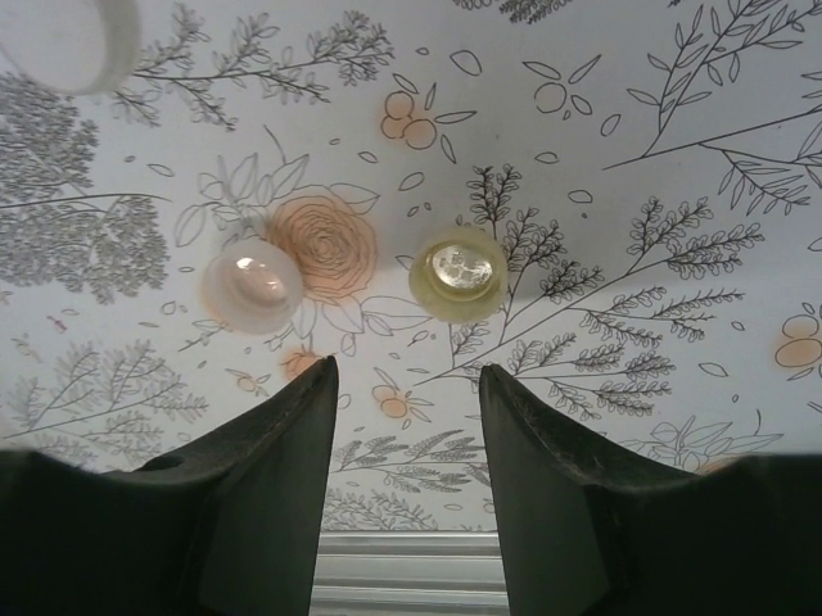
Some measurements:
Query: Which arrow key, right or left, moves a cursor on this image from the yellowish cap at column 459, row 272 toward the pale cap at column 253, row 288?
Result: Left
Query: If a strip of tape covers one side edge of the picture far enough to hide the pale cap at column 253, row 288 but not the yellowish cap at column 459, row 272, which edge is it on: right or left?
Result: Left
